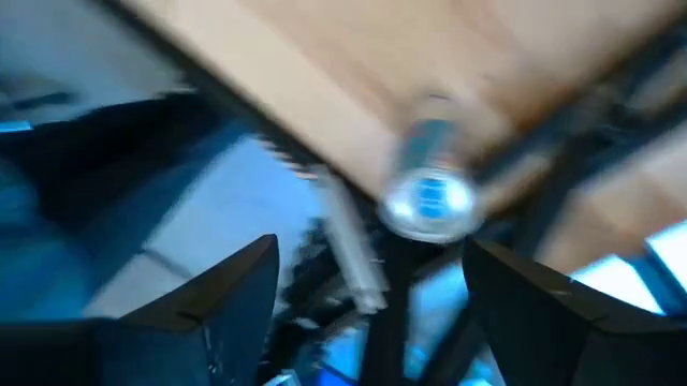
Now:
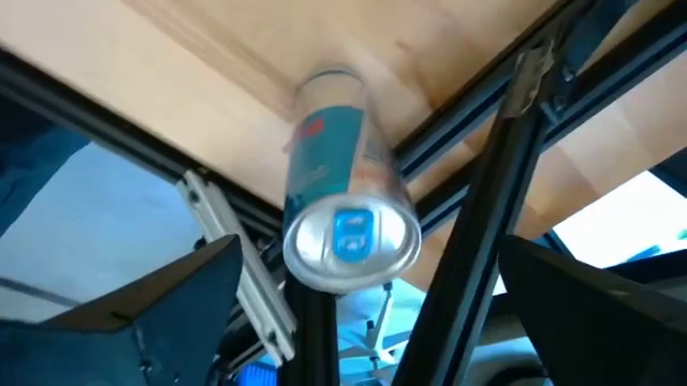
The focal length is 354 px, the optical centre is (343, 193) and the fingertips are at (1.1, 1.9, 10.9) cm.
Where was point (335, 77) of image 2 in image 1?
[433, 99]
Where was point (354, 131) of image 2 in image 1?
[442, 133]
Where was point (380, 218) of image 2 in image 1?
[451, 190]
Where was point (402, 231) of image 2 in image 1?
[464, 202]
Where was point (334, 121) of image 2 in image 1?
[429, 127]
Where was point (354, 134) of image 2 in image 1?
[442, 135]
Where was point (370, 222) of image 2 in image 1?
[444, 192]
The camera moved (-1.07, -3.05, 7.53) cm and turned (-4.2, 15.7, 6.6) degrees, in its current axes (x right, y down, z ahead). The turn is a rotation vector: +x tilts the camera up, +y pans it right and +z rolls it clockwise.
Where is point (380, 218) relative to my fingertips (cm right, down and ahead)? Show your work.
Same point in image 1: (451, 190)
Lens distortion: small
Corrected for the turn = (451, 190) rotated by (4.2, -15.7, -6.6) degrees = (349, 158)
Shift in y = 158 − 218 = -60 px
Pixels from centre = 158 − 193 = -35 px
Depth = (focal length × move down − pixels from centre × move ahead) / shift = (354 × (-3.05) − (-35) × 7.53) / (-60) = (-1079.7 − (-263.55)) / (-60) = -816.15 / (-60) = 13.6 cm
Right of the camera = (x − centre x) × depth / focal length = (380 − 343) × 13.6 / 354 = 1.4 cm
Down from the camera = (y − centre y) × depth / focal length = (218 − 193) × 13.6 / 354 = 1.0 cm
Offset = (right, down, depth) − fingertips = (1.4, 1.0, 13.6) − (1.1, 1.9, 10.9) = (0.3, -0.9, 2.7) cm
Is that point where the fingertips would close? no
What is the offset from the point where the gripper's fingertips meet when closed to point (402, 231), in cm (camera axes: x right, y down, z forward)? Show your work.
Same point in image 1: (464, 202)
Lens distortion: small
Corrected for the turn = (464, 202) rotated by (4.2, -15.7, -6.6) degrees = (362, 168)
Shift in y = 168 − 231 = -63 px
Pixels from centre = 168 − 193 = -25 px
Depth = (focal length × move down − pixels from centre × move ahead) / shift = (354 × (-3.05) − (-25) × 7.53) / (-63) = (-1079.7 − (-188.25)) / (-63) = -891.45 / (-63) = 14.2 cm
Right of the camera = (x − centre x) × depth / focal length = (402 − 343) × 14.2 / 354 = 2.4 cm
Down from the camera = (y − centre y) × depth / focal length = (231 − 193) × 14.2 / 354 = 1.5 cm
Offset = (right, down, depth) − fingertips = (2.4, 1.5, 14.2) − (1.1, 1.9, 10.9) = (1.3, -0.4, 3.3) cm
Is that point where the fingertips would close? no
